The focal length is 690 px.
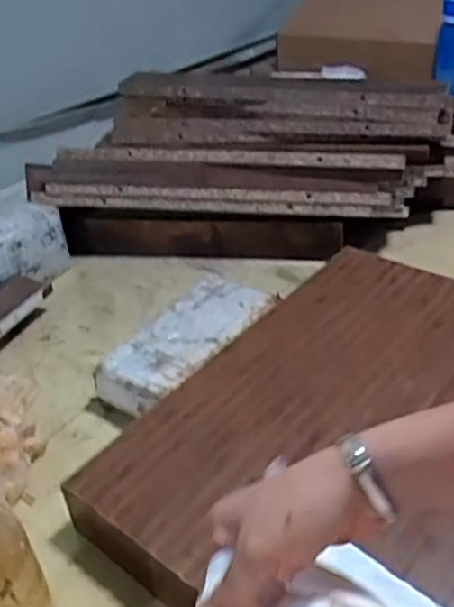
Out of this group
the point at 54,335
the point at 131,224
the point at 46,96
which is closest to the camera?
the point at 54,335

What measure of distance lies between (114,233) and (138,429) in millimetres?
471

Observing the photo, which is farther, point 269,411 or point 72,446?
point 72,446

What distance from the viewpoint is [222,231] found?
97.8 centimetres

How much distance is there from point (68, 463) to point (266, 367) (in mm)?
218

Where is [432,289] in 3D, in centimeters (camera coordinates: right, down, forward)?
(23.0, -1.5, 77.3)

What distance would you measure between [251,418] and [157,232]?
467 mm

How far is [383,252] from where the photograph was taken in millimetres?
999

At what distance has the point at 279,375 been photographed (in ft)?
2.17

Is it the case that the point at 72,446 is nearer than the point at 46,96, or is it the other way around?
the point at 72,446

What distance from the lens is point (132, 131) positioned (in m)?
1.03

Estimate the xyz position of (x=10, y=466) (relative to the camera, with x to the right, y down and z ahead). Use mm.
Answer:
(-202, 152, 632)

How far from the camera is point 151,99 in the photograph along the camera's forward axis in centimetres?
106.6

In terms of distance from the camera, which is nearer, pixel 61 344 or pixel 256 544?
pixel 256 544

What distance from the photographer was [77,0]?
157.6cm

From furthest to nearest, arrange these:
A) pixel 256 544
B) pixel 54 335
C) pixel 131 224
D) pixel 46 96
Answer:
pixel 46 96
pixel 131 224
pixel 54 335
pixel 256 544

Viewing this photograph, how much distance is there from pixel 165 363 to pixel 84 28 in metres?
1.23

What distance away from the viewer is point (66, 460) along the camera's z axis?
68.2 cm

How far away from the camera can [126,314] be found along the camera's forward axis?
0.91m

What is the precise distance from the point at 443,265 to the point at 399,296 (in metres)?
0.23

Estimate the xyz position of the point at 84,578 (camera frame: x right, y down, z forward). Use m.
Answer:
(-0.118, 0.227, 0.561)

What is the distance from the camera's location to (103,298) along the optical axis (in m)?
0.95

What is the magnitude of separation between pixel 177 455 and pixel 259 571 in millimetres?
237
